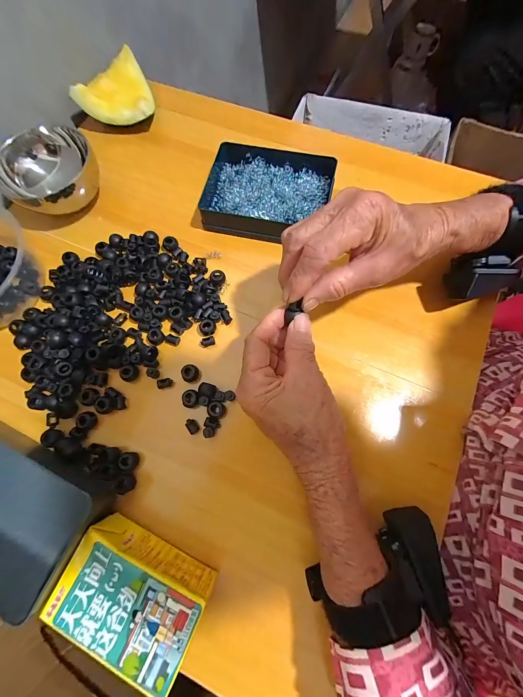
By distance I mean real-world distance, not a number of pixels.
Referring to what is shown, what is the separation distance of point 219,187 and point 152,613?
16.51 inches

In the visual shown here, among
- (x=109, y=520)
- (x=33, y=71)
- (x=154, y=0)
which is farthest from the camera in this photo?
(x=154, y=0)

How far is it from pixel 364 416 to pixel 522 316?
9.97 inches

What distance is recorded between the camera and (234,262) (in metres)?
0.322

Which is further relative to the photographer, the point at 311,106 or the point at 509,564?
the point at 311,106

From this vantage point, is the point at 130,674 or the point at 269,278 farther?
the point at 269,278

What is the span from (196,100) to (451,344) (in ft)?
1.585

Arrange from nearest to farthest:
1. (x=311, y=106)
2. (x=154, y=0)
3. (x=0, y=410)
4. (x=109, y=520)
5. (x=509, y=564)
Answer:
(x=509, y=564), (x=109, y=520), (x=0, y=410), (x=154, y=0), (x=311, y=106)

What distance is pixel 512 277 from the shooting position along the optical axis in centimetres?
26.8

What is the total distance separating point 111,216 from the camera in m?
0.349

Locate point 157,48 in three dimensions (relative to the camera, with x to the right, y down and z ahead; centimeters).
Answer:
(-19.5, -56.5, 51.1)

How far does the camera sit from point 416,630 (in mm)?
165

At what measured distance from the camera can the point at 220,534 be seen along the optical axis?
244mm

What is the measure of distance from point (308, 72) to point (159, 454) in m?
1.637

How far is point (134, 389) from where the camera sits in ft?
0.933

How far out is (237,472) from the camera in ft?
0.845

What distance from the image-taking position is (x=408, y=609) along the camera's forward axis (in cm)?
17.1

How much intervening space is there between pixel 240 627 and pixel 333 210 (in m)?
0.338

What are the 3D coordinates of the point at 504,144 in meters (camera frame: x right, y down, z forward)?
(0.626, -0.527, 0.699)

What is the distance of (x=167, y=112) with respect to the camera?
0.397m

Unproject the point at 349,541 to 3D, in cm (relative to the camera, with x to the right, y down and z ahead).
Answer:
(5.7, 12.4, 17.4)

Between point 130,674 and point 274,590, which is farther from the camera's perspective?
point 274,590

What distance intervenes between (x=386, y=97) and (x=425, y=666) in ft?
4.766
